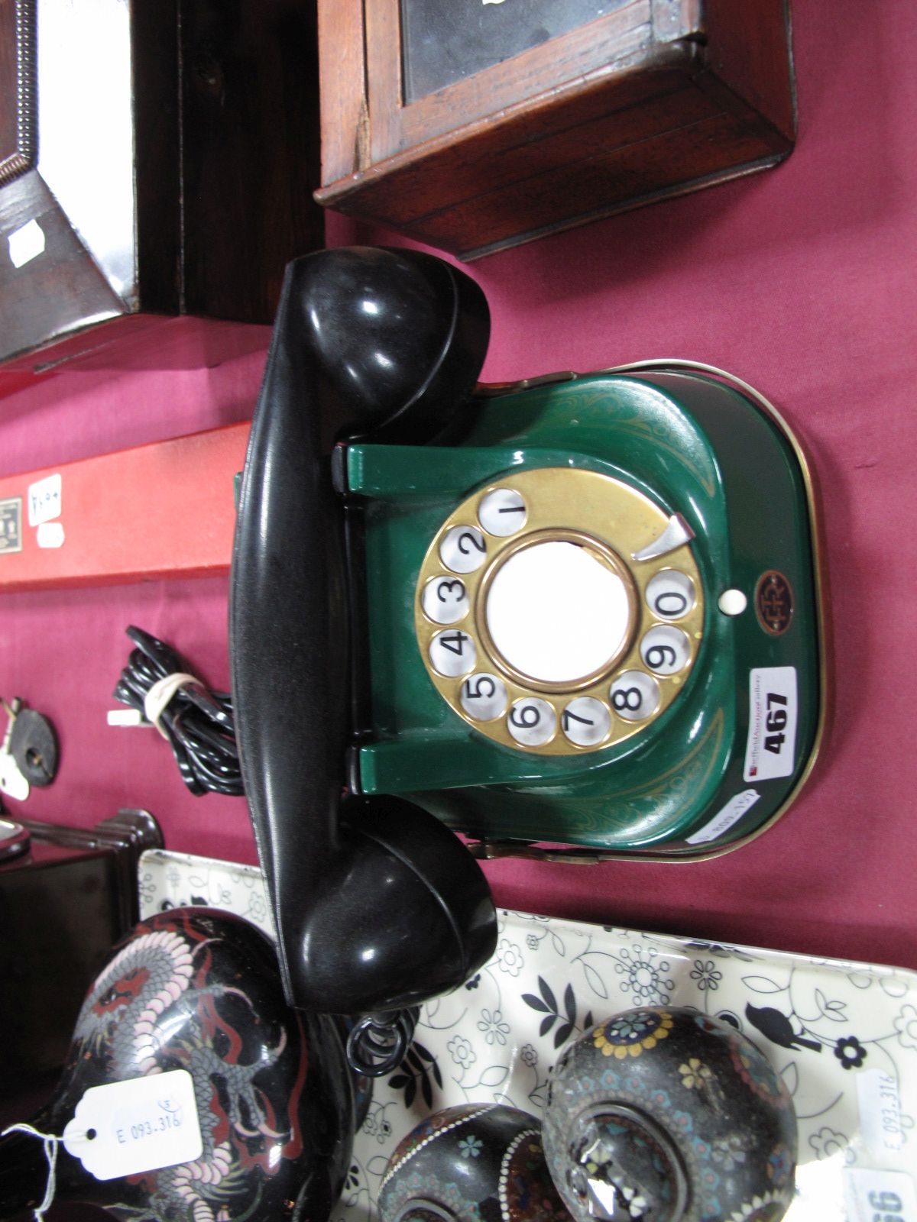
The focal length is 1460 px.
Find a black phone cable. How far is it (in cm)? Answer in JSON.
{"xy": [183, 715], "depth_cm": 55.2}
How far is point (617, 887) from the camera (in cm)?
46.0
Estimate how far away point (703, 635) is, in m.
0.351
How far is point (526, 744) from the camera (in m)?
0.373
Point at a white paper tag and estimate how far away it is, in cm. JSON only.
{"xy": [136, 1126], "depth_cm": 42.5}
